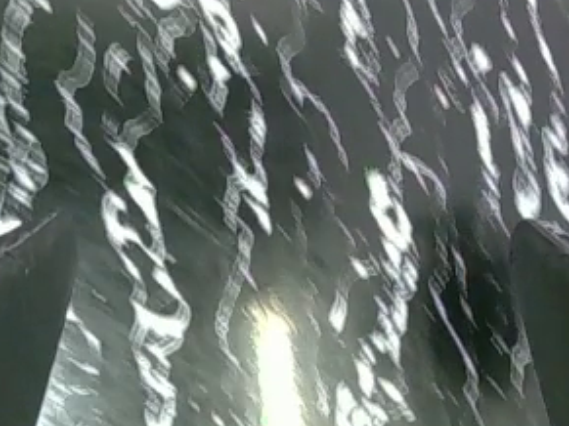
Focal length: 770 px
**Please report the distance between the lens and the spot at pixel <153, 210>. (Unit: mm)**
384

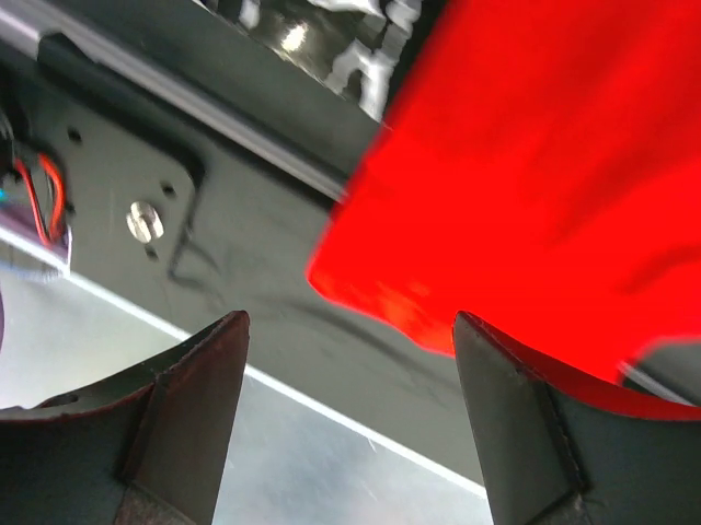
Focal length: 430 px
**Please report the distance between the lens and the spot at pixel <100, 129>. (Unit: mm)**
163

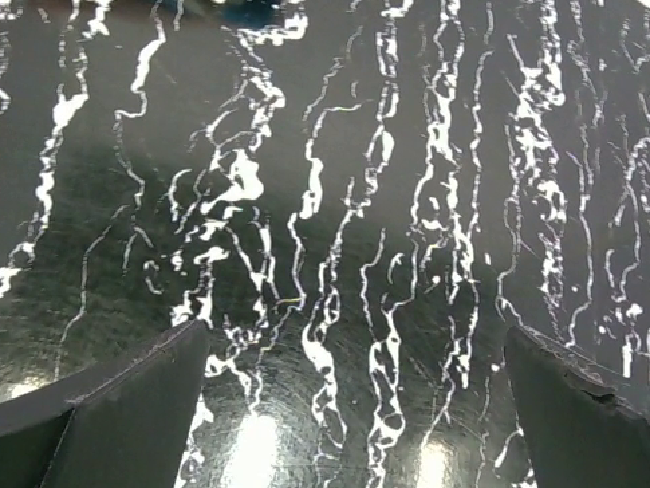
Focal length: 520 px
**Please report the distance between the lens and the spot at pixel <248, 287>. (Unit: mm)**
375

